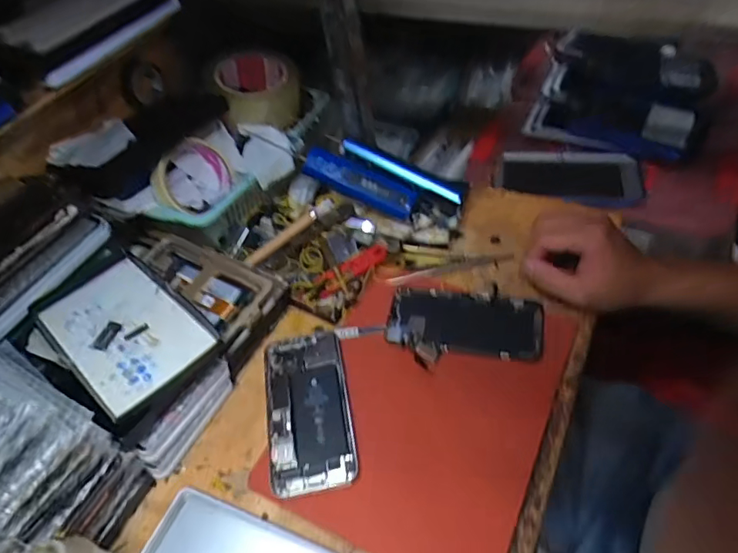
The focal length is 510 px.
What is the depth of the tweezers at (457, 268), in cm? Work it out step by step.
Opposite edges: (385, 281), (512, 254)
Physical span across the view ≈ 13.7 cm
Span in pixels = sqrt((512 - 385)^2 + (281 - 254)^2) = 130 px
Distance = focal length * physical span / span in pixels = 510 * 13.7 / 130 = 53.7 cm
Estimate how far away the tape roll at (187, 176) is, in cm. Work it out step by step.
Opposite edges: (160, 201), (219, 152)
Physical span across the view ≈ 8.6 cm
Span in pixels = sqrt((219 - 160)^2 + (201 - 152)^2) = 77 px
Distance = focal length * physical span / span in pixels = 510 * 8.6 / 77 = 57.0 cm
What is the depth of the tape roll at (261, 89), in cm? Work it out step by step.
Opposite edges: (214, 82), (301, 82)
Physical span across the view ≈ 10.9 cm
Span in pixels = 301 - 214 = 87 px
Distance = focal length * physical span / span in pixels = 510 * 10.9 / 87 = 63.9 cm
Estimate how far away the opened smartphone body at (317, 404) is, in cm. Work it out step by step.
Opposite edges: (294, 337), (316, 492)
Physical span across the view ≈ 13.8 cm
Span in pixels = sqrt((316 - 294)^2 + (492 - 337)^2) = 157 px
Distance = focal length * physical span / span in pixels = 510 * 13.8 / 157 = 44.8 cm
